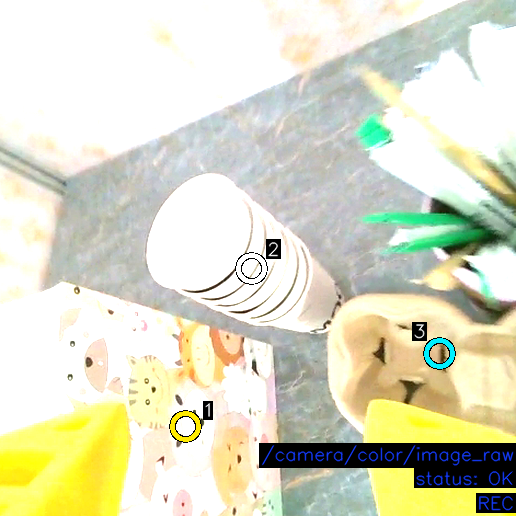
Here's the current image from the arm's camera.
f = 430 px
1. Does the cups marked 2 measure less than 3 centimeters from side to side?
no
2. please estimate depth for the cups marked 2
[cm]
about 30.3 centimeters
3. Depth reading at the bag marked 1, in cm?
about 33.1 centimeters
